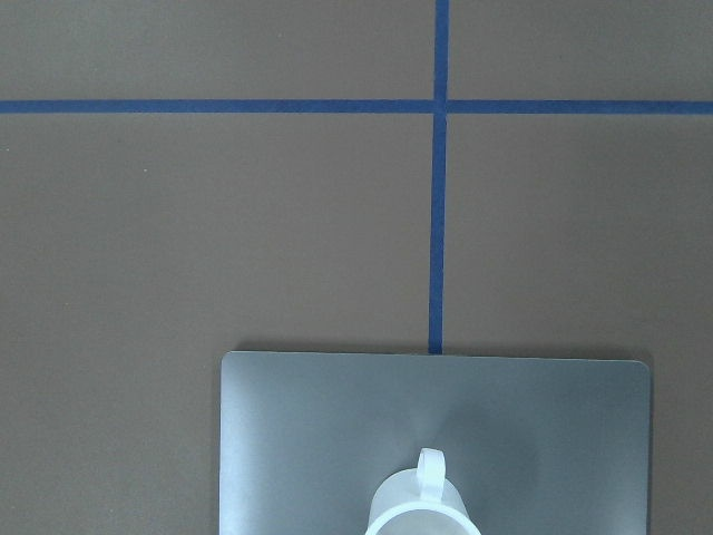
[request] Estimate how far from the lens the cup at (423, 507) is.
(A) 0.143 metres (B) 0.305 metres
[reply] B
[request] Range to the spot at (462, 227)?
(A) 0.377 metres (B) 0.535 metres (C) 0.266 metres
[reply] A
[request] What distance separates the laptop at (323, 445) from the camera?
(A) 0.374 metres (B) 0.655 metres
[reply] A
